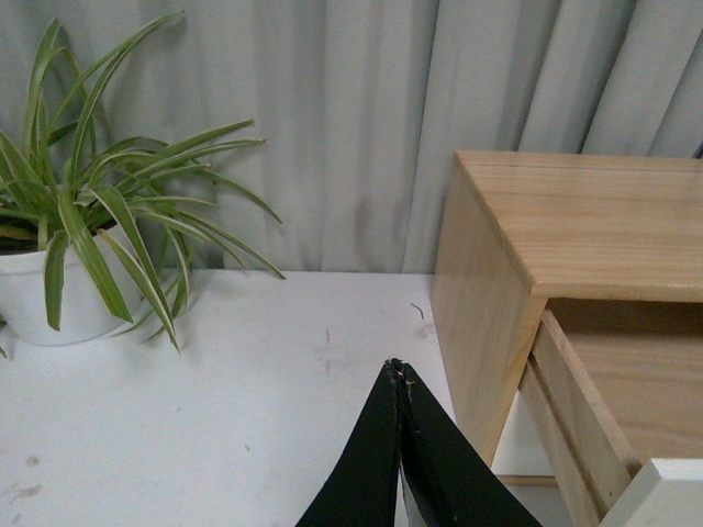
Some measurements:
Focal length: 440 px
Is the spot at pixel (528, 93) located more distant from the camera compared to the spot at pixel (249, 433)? yes
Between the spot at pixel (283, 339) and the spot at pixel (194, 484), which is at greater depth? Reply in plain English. The spot at pixel (283, 339) is the farther one.
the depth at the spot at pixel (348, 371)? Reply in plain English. Roughly 48.3 centimeters.
